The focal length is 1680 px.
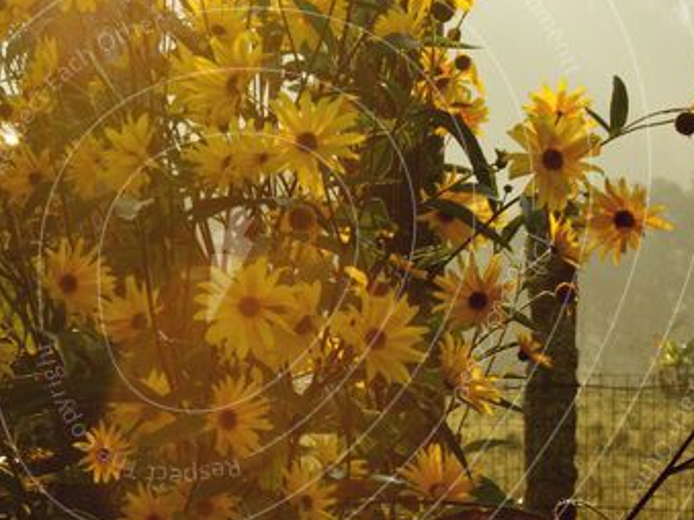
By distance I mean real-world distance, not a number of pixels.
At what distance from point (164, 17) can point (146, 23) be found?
0.08ft

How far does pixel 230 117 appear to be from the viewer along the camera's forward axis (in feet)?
5.98

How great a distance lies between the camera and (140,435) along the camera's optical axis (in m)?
1.84

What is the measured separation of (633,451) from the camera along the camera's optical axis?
9.36 m

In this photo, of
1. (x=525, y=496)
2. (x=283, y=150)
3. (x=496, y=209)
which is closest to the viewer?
(x=283, y=150)

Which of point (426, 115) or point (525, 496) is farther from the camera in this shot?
point (525, 496)

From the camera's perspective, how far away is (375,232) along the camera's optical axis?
200cm

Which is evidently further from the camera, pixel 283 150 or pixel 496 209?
pixel 496 209

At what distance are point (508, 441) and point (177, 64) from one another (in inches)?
31.8

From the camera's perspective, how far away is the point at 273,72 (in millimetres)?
1862

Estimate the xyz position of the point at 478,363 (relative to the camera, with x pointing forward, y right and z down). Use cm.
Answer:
(209, 16, 13)

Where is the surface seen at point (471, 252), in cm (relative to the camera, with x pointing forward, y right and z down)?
(204, 15, -1)

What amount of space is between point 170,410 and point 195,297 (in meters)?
0.13

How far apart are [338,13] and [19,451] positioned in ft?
2.15

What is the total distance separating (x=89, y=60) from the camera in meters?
2.00

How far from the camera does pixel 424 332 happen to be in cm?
195

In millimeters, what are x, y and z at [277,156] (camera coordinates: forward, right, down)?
(1780, -74, -109)

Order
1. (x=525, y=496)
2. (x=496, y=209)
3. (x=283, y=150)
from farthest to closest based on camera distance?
1. (x=525, y=496)
2. (x=496, y=209)
3. (x=283, y=150)

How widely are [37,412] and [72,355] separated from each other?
9 centimetres

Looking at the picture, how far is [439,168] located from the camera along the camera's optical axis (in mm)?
2097

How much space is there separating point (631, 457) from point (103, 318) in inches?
311

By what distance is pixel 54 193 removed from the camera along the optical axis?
6.37 feet
